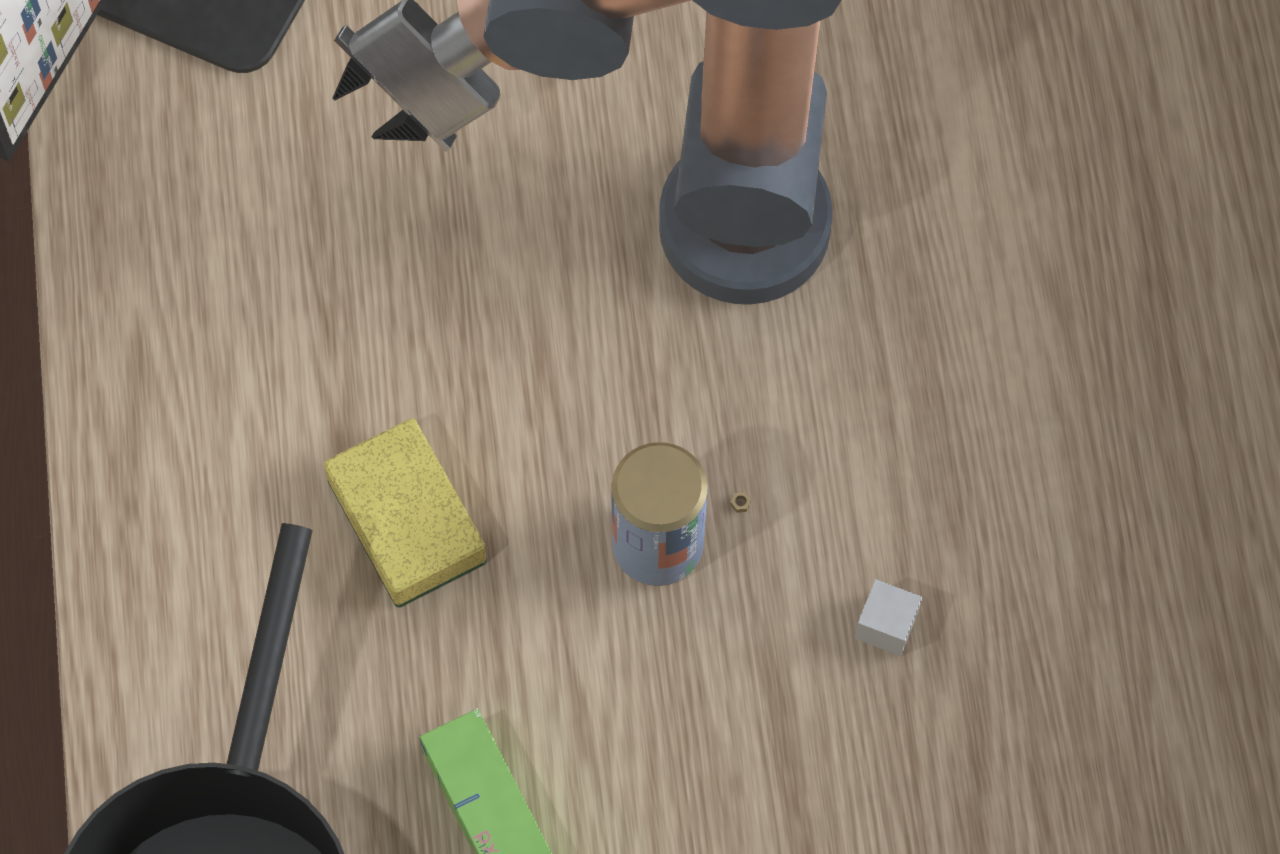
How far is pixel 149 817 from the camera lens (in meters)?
2.209

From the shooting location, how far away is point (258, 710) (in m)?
2.156

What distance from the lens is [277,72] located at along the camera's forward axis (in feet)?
8.104

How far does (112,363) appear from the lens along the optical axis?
238.0cm

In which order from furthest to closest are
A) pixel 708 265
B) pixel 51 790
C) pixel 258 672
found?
pixel 51 790, pixel 708 265, pixel 258 672

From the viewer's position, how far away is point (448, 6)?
2492mm

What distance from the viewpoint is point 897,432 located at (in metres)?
2.363

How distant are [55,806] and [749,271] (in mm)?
944

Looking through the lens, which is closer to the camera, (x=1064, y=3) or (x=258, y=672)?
(x=258, y=672)

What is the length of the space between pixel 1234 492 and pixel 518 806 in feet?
1.881

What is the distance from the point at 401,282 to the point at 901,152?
1.285ft

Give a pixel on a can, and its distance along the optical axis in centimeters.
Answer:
[658,513], 220.8 centimeters

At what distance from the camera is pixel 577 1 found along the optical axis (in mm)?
2125

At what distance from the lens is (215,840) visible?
7.358ft

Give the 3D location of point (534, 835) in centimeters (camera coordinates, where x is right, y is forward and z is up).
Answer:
(-7.2, 221.0, -28.0)

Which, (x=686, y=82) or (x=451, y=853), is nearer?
(x=451, y=853)

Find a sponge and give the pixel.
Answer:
(405,512)

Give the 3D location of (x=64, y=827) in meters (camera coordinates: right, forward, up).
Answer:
(-0.521, 2.920, -0.363)

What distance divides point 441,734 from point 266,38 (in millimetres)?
581
